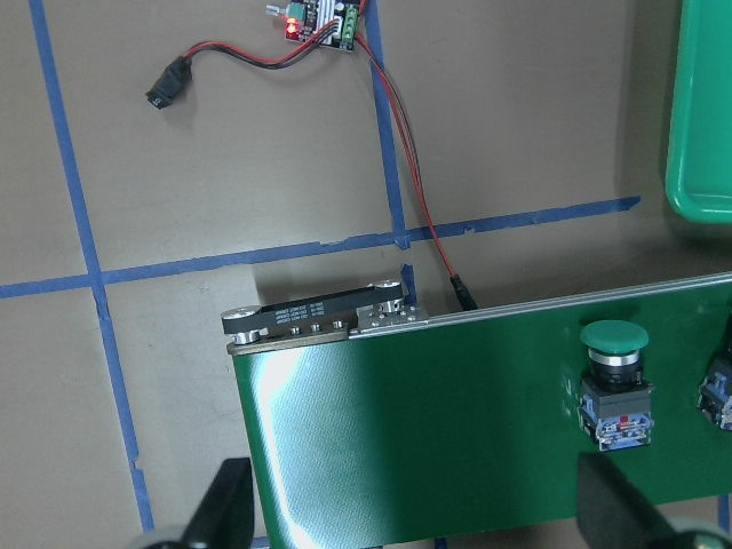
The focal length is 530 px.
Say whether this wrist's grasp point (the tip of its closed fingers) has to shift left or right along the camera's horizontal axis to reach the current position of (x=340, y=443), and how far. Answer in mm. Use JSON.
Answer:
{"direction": "left", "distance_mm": 31}

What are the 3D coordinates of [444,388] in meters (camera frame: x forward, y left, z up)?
(0.347, -0.049, -0.073)

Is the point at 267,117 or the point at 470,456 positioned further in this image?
the point at 267,117

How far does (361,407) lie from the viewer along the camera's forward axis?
1.143ft

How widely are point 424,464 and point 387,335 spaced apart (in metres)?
0.092

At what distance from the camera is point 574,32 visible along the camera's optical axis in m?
0.386

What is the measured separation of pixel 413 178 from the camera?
1.310ft

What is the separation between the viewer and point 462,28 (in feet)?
1.264

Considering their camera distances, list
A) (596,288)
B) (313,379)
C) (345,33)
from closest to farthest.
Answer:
1. (313,379)
2. (345,33)
3. (596,288)

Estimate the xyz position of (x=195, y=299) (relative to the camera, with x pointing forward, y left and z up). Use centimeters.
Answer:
(41.2, 13.5, -1.7)

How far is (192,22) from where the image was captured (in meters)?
0.383

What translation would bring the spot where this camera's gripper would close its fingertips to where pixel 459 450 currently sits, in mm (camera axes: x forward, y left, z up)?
(192, -47, -58)

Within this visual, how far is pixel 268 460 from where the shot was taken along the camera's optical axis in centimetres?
35.3

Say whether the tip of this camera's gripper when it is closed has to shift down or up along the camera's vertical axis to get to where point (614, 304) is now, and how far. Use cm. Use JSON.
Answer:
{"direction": "up", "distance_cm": 3.9}

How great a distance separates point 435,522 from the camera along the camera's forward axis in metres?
0.359

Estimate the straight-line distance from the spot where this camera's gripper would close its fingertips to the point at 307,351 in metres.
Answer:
0.191

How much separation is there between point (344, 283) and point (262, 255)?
67 mm

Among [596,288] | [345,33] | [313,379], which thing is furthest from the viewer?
[596,288]

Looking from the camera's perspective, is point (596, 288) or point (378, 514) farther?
point (596, 288)

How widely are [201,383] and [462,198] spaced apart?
9.87 inches

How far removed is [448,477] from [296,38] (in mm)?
325

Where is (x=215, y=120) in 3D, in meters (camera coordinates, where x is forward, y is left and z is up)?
(0.393, 0.114, 0.116)

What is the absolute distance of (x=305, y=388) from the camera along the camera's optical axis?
347mm

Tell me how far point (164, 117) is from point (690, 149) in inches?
15.44

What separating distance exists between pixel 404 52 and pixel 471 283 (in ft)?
0.588

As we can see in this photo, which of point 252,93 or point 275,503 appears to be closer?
point 275,503

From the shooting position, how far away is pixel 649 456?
0.354 m
